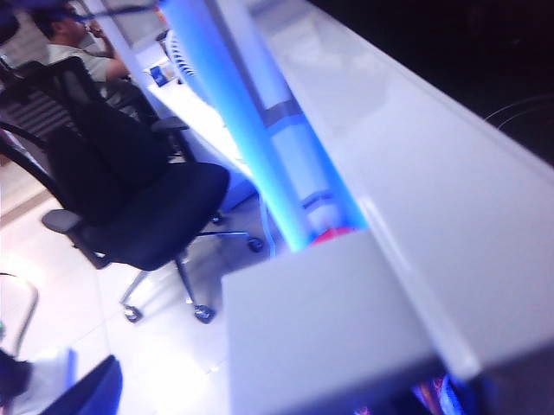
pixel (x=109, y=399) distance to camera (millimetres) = 90
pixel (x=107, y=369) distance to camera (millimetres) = 90
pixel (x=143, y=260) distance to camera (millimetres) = 912
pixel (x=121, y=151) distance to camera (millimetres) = 1086
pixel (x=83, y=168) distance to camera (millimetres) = 1008
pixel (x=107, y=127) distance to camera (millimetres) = 1056
